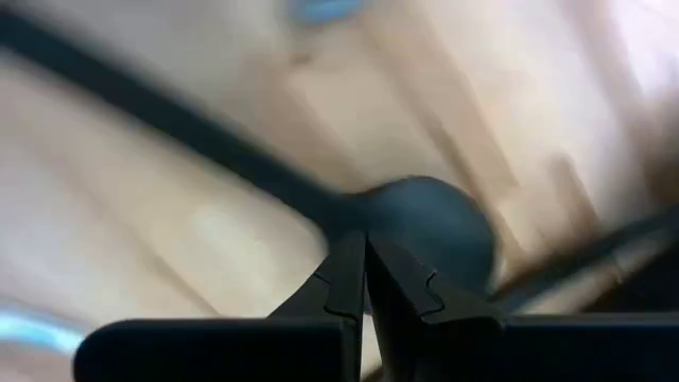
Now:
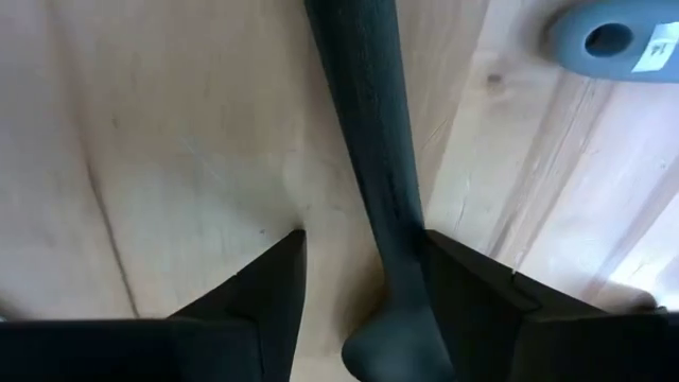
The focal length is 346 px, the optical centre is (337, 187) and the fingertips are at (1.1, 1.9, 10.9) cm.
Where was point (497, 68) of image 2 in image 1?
[290, 50]
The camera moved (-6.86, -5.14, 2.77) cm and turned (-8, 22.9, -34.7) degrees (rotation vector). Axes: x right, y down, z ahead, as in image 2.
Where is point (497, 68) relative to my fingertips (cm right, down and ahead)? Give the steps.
In image 1: (290, 50)
Lens distortion: small
Corrected for the turn = (290, 50) rotated by (8, -22.9, 34.7) degrees = (257, -71)
Parallax in x = 257 - 497 = -240 px
Pixels from centre = 257 - 337 = -80 px
Depth = (focal length · move right - pixels from centre · move ahead) / parallax = (346 · (-6.86) - (-80) · 2.77) / (-240) = (-2373.56 - (-221.6)) / (-240) = -2151.96 / (-240) = 9.0 cm
Right of the camera = (x - centre x) · depth / focal length = (497 - 337) · 9.0 / 346 = 4.2 cm
Down from the camera = (y - centre y) · depth / focal length = (68 - 187) · 9.0 / 346 = -3.1 cm
From the fingertips = (right, down, depth) - fingertips = (4.2, -3.1, 9.0) - (1.1, 1.9, 10.9) = (3.1, -5.0, -1.9) cm
Would closing now pinch that exact spot? no
